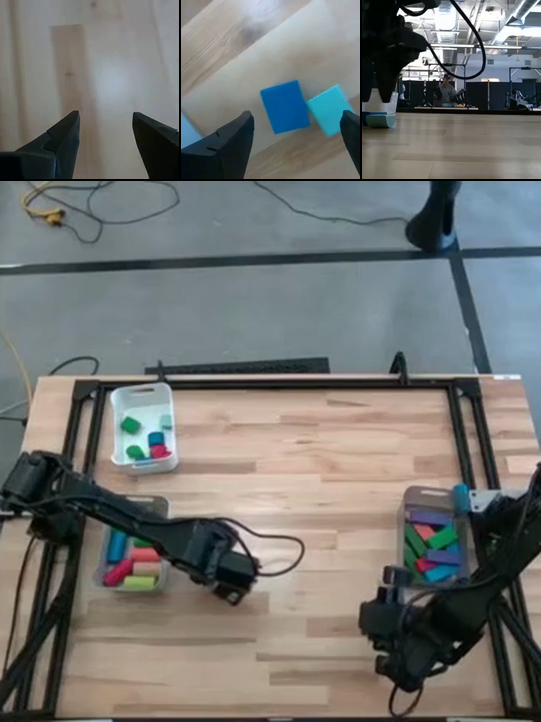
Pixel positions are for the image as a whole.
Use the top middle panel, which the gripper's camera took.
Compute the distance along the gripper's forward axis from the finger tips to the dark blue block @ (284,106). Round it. 2 centimetres.
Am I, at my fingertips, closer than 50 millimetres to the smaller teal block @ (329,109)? Yes.
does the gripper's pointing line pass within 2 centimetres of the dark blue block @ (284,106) Yes.
